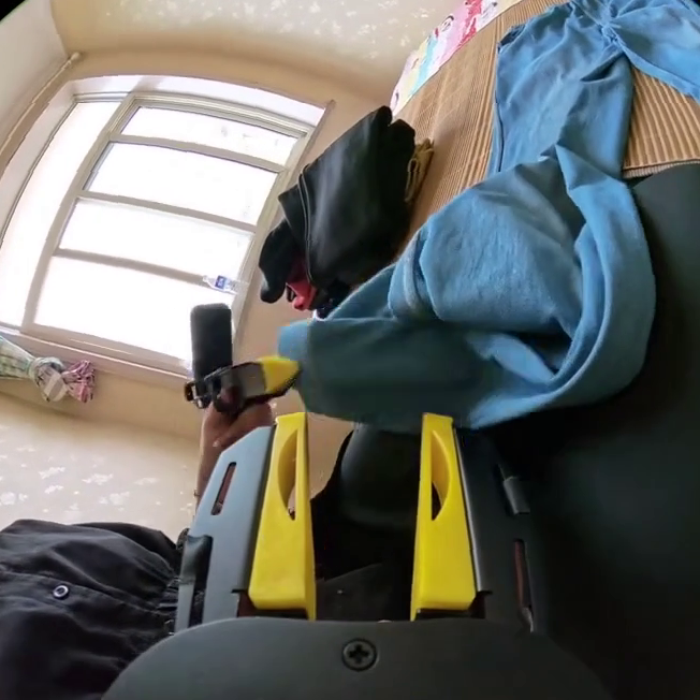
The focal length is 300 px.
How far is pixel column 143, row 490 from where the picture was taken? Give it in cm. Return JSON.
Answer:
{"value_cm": 97.2}
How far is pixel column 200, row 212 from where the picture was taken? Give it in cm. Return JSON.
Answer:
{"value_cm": 189.0}
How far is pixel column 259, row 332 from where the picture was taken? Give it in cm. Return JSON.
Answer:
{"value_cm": 182.7}
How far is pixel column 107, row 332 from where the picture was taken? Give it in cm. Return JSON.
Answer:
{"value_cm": 169.7}
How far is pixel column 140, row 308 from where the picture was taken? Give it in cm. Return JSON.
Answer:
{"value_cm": 177.5}
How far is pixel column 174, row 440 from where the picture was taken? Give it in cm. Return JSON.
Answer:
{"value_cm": 157.9}
